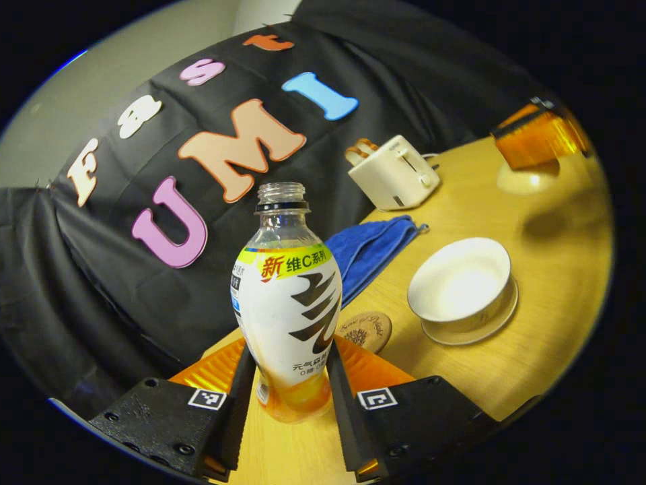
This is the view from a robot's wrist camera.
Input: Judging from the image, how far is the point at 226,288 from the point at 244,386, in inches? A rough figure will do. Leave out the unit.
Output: 25
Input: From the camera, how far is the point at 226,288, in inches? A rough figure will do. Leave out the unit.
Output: 25
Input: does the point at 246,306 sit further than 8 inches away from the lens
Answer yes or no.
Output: No
